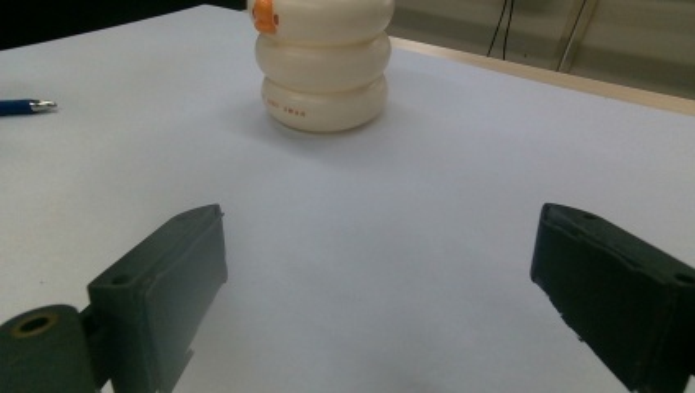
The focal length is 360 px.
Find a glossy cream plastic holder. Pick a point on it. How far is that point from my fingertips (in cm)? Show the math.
Where the fingertips would meet: pixel (375, 216), depth ≈ 11.2 cm
Glossy cream plastic holder: pixel (322, 43), depth ≈ 22.8 cm
Ahead = object depth − fingertip depth = 22.8 − 11.2 = 11.6 cm
Right of the fingertips ≈ -2.5 cm
Down from the fingertips ≈ -10.4 cm
Distance = √(ahead² + right² + down²) = √(11.6² + (-2.5)² + (-10.4)²) = 15.8 cm
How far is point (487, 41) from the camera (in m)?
1.359
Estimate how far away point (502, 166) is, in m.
0.241
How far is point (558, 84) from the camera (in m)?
0.399
